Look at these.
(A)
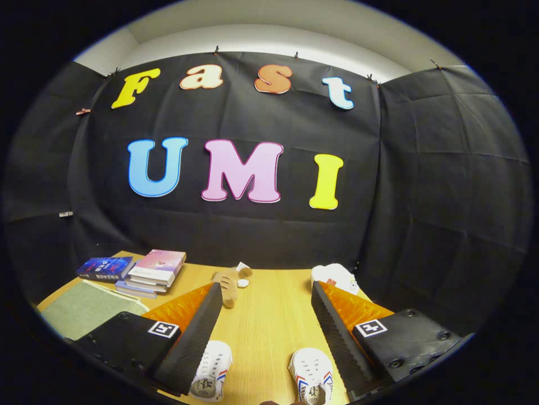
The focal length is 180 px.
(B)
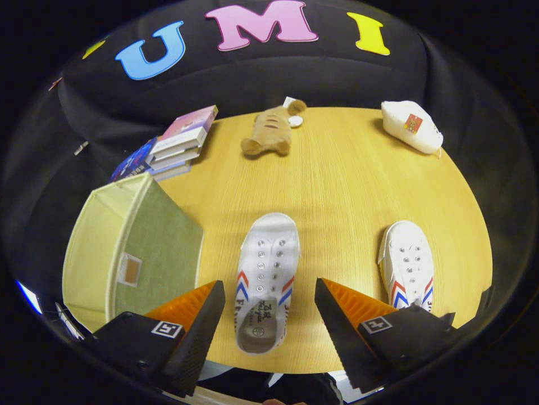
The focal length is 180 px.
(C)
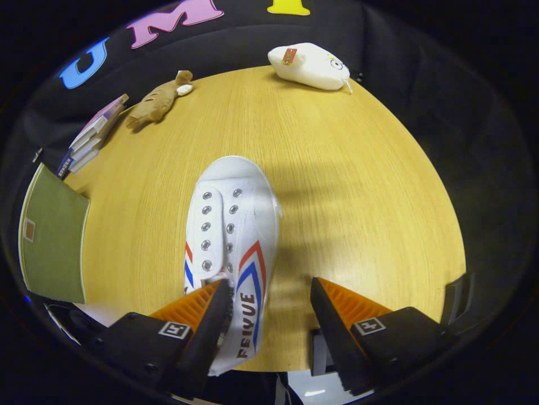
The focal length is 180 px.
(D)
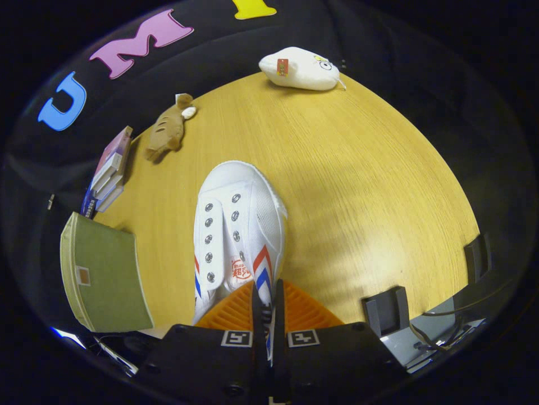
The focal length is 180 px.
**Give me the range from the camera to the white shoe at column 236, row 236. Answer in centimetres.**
14.4

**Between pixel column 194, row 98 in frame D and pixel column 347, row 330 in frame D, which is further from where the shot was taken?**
pixel column 194, row 98 in frame D

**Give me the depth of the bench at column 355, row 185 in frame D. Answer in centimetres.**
24.1

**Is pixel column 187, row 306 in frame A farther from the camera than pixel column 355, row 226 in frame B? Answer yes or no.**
no

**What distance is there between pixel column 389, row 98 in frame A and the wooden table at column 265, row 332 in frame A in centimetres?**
152.8

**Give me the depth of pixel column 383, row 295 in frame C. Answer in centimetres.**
14.1

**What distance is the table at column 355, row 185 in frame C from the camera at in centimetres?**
20.2

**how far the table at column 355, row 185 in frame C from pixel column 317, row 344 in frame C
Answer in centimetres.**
20.3

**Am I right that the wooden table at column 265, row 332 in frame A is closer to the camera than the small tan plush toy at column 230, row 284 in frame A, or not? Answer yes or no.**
yes

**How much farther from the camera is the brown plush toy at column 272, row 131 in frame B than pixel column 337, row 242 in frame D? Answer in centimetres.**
19.0

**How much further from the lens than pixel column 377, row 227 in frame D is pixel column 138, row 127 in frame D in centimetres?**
40.0

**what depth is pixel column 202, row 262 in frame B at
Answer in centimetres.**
30.8

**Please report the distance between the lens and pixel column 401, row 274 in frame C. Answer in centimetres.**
14.7

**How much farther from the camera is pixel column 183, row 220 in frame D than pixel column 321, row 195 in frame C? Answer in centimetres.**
12.1

